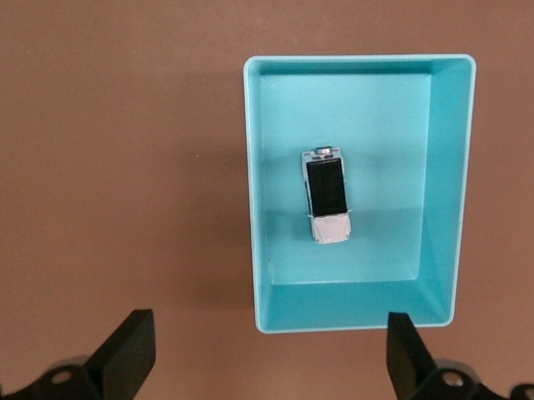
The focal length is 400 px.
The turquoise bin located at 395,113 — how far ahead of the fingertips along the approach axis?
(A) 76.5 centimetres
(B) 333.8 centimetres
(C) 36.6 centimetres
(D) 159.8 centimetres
(C)
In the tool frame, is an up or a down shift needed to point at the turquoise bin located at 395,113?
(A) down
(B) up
(B)
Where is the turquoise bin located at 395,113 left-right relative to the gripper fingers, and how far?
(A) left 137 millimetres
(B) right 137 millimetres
(B)
